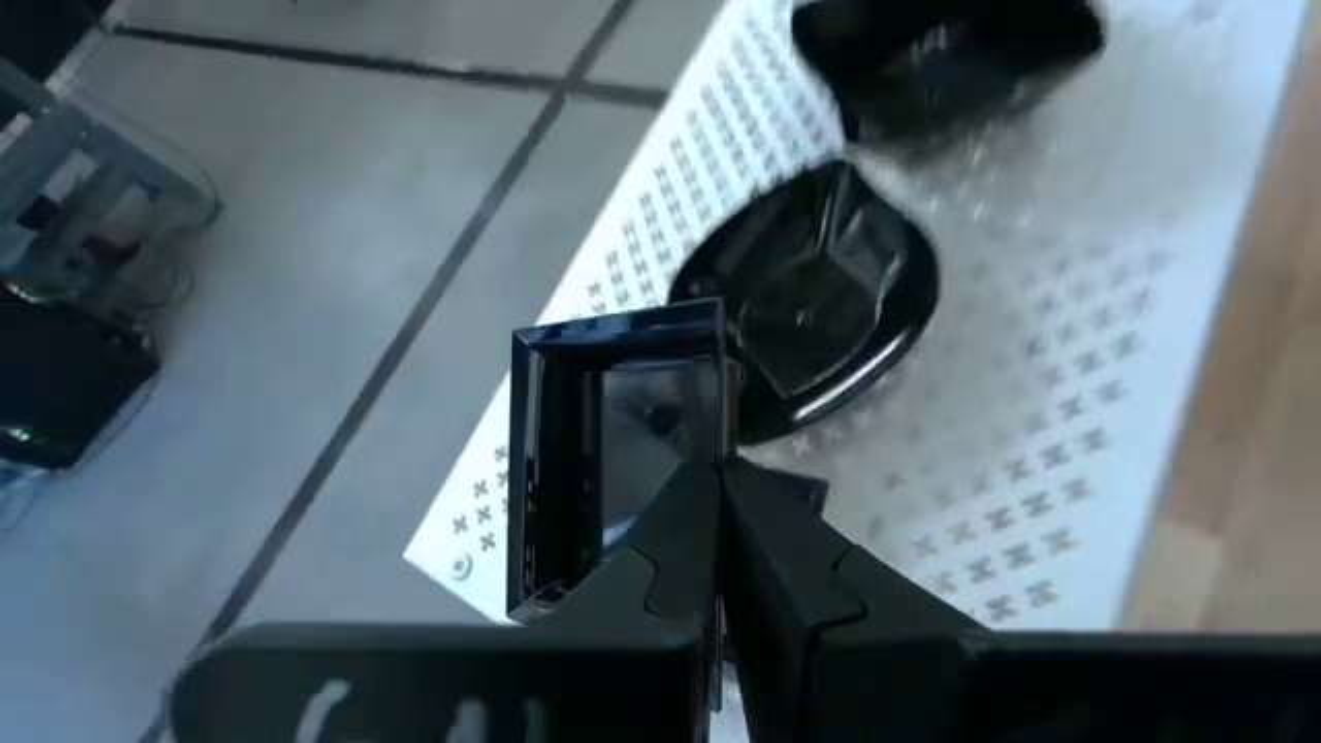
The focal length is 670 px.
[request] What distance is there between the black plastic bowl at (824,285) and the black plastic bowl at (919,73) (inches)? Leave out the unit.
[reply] 3.2
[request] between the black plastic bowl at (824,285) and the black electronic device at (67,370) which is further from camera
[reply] black electronic device
